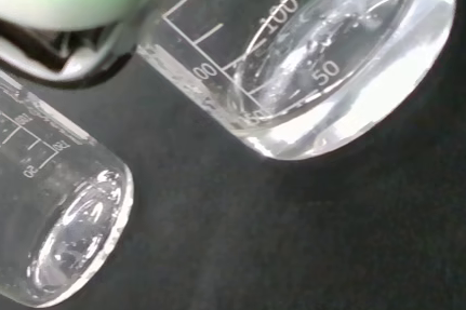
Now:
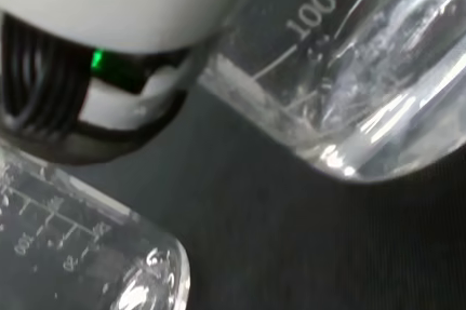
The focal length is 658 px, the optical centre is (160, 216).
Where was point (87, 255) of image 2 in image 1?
[45, 166]
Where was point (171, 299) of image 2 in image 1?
[115, 213]
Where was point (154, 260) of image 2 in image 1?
[103, 179]
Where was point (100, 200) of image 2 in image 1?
[62, 120]
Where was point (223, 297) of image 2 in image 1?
[156, 215]
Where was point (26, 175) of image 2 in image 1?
[0, 92]
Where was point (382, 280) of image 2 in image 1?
[275, 218]
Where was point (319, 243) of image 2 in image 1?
[236, 182]
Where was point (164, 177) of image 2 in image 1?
[121, 102]
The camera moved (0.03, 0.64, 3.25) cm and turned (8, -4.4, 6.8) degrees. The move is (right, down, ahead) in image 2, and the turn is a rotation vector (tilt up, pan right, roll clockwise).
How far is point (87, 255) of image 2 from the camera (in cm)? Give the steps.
In image 1: (45, 166)
Lens distortion: small
With the camera's turn undone = (45, 166) rotated by (-8, 4.4, -6.8) degrees = (97, 269)
Disparity in y = 269 - 255 = 14 px
Pixels from centre = 269 - 216 = 53 px
Depth = (focal length × move down - pixels from centre × move ahead) / disparity = (658 × 0.64 - 53 × 3.25) / 14 = (421.12 - 172.25) / 14 = 248.87 / 14 = 17.8 cm
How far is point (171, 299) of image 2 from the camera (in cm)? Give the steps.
In image 1: (115, 213)
Lens distortion: small
With the camera's turn undone = (115, 213) rotated by (-8, 4.4, -6.8) degrees = (171, 308)
Disparity in y = 308 - 299 = 9 px, too small to triangulate
Depth by eye ≈ 17.7 cm
